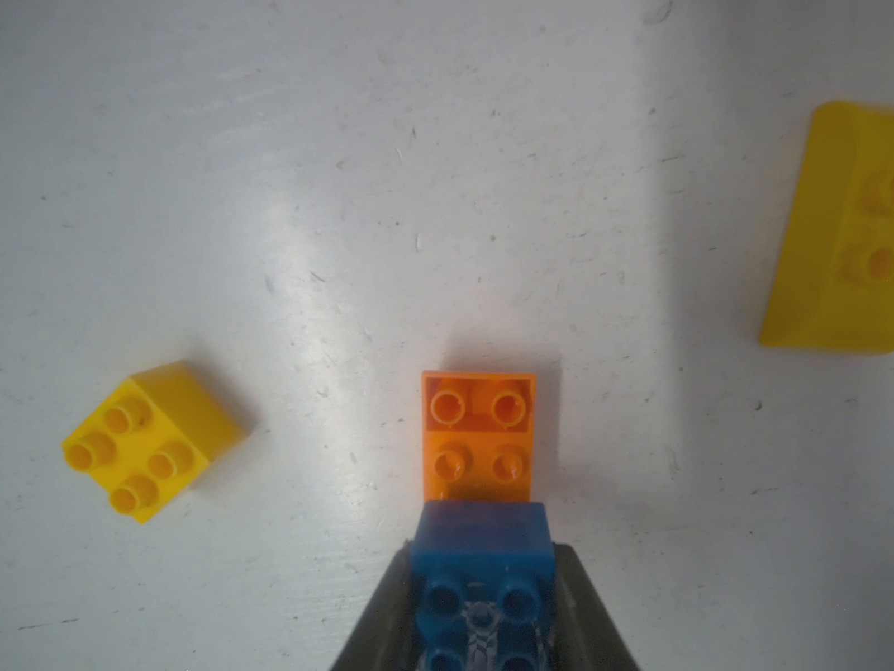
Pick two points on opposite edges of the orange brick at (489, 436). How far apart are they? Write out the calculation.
True size: about 3.1 cm
Opposite edges: (422, 436), (534, 437)
Size in pixels = sqrt((534 - 422)^2 + (437 - 436)^2) = 112 px
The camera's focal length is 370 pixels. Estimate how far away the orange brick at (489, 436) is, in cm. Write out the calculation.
Distance = focal length * true size / size in pixels = 370 * 3.1 / 112 = 10.2 cm
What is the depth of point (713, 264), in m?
0.113
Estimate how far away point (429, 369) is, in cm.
12.0
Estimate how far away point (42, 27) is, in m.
0.103
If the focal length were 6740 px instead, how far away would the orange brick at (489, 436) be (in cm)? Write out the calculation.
Distance = focal length * true size / size in pixels = 6740 * 3.1 / 112 = 186.6 cm
